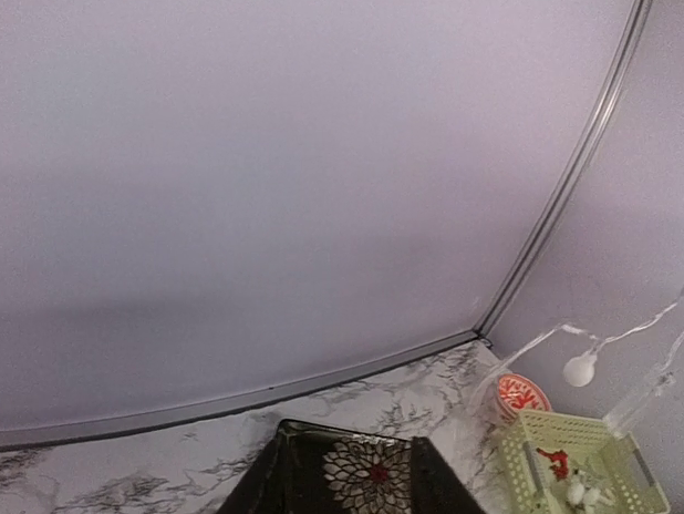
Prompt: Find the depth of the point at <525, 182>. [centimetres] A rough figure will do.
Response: around 58 centimetres

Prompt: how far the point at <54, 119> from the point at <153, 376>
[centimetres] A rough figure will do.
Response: around 29 centimetres

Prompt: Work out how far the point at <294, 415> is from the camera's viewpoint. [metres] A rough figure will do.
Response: around 0.46 metres

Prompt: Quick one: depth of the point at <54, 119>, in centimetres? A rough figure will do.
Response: around 19 centimetres

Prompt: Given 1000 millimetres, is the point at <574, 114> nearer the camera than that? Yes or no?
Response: yes

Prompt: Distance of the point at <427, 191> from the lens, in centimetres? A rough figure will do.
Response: around 45 centimetres

